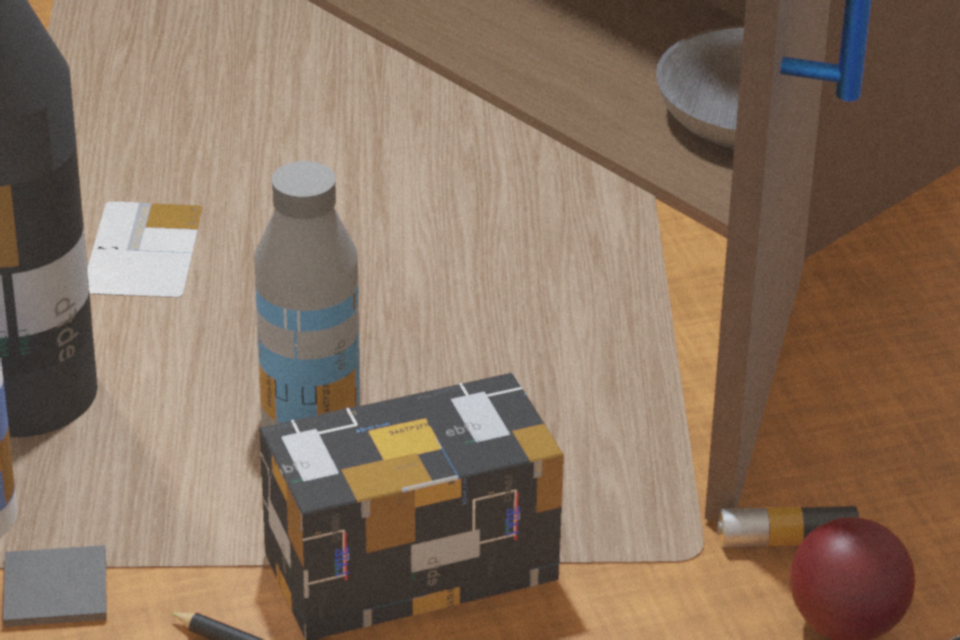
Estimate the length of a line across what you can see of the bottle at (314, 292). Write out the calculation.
Actual span ≈ 4.9 cm
Edge pixels: (255, 294), (358, 291)
Apparent span = √((358 − 255)² + (294 − 291)²) = 103 px
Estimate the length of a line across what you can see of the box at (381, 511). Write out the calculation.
Actual span ≈ 14.6 cm
Edge pixels: (264, 538), (562, 472)
Apparent span = √((562 − 264)² + (538 − 472)²) = 305 px
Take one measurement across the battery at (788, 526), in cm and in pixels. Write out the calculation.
Actual span ≈ 1.8 cm
Edge pixels: (788, 507), (789, 545)
Apparent span = √((789 − 788)² + (545 − 507)²) = 38 px
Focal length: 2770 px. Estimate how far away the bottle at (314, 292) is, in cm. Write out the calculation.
Depth = focal length × actual span ÷ apparent span = 2770 × 4.9 ÷ 103 = 131.8 cm
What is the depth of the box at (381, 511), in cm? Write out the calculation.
Depth = focal length × actual span ÷ apparent span = 2770 × 14.6 ÷ 305 = 132.6 cm
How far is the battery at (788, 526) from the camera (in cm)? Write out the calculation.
Depth = focal length × actual span ÷ apparent span = 2770 × 1.8 ÷ 38 = 131.2 cm
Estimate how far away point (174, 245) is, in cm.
151.2
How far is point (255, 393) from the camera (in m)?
1.41
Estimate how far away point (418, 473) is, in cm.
124.0
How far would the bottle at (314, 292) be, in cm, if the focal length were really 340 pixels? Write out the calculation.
Depth = focal length × actual span ÷ apparent span = 340 × 4.9 ÷ 103 = 16.2 cm
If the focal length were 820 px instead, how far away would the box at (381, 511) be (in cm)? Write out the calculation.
Depth = focal length × actual span ÷ apparent span = 820 × 14.6 ÷ 305 = 39.3 cm
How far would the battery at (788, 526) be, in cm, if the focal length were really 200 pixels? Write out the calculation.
Depth = focal length × actual span ÷ apparent span = 200 × 1.8 ÷ 38 = 9.5 cm
